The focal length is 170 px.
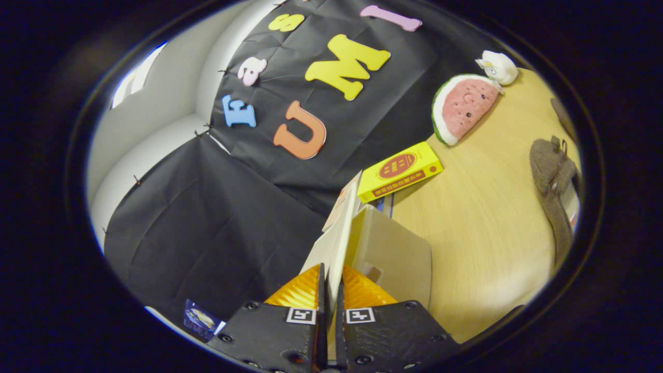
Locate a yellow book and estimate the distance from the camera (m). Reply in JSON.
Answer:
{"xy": [399, 171], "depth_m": 0.465}

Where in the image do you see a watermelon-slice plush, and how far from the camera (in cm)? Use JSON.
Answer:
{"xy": [461, 106], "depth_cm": 29.4}

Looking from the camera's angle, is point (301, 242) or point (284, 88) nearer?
point (284, 88)

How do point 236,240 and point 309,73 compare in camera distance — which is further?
point 236,240

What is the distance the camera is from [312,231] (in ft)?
3.529

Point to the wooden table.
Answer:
(492, 217)

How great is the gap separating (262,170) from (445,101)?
1.118 meters

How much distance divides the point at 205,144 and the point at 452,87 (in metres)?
1.561

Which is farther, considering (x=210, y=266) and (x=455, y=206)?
(x=210, y=266)

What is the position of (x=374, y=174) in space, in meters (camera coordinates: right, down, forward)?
(0.129, -0.058, 0.559)

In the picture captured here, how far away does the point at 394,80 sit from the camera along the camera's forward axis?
545 millimetres

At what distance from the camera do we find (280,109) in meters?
0.807

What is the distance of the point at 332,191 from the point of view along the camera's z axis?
41.20 inches

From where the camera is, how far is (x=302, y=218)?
3.571ft

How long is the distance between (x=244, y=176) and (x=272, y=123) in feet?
1.544

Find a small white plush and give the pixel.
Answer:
(498,66)

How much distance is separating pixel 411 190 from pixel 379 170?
0.134 meters

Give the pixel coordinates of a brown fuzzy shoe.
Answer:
(554, 181)

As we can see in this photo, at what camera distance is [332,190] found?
1.040 meters

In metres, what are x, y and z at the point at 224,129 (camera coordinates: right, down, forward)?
(-0.876, -0.538, 1.004)

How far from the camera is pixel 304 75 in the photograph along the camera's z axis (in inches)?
25.19

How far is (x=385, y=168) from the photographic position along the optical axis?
542mm
